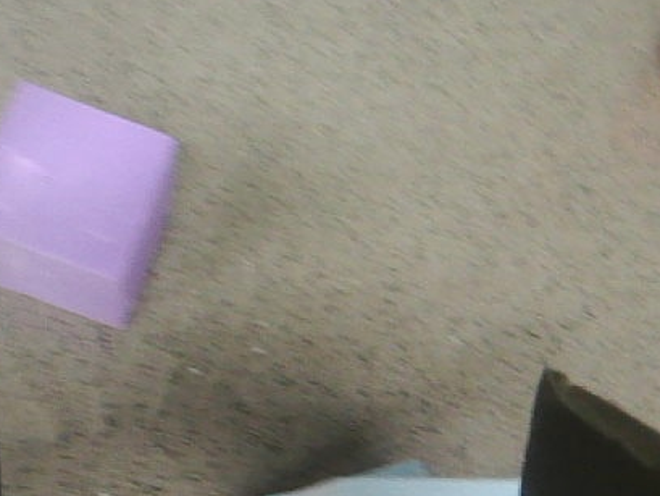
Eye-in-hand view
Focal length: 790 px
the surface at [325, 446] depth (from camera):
12.6 inches
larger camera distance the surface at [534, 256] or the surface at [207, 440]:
the surface at [534, 256]
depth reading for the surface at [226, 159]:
14.0 inches
